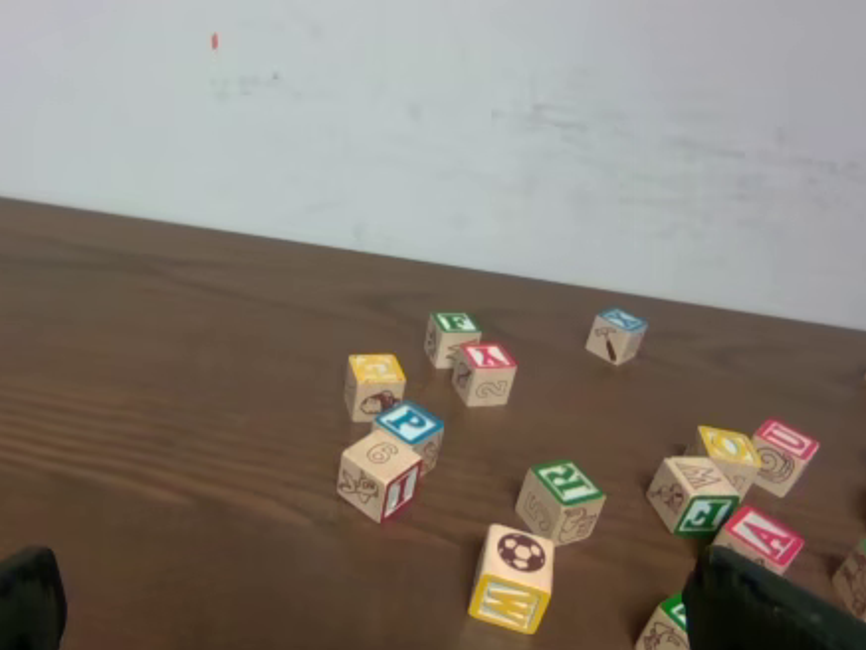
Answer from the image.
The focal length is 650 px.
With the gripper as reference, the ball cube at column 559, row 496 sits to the right.
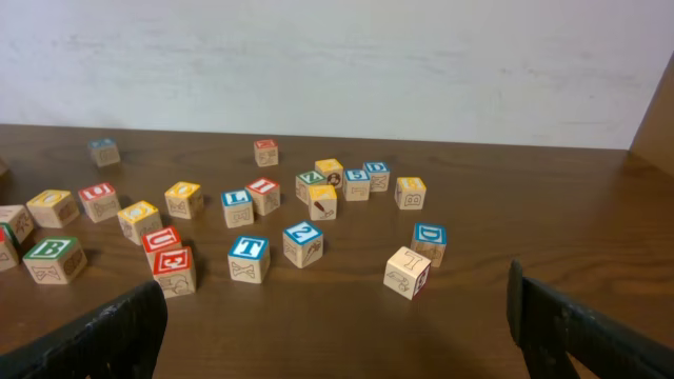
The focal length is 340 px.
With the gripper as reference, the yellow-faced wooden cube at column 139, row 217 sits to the left.
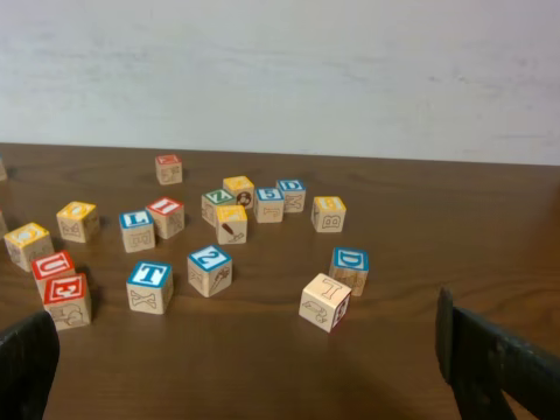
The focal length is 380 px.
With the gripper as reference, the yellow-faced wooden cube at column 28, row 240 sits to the left.
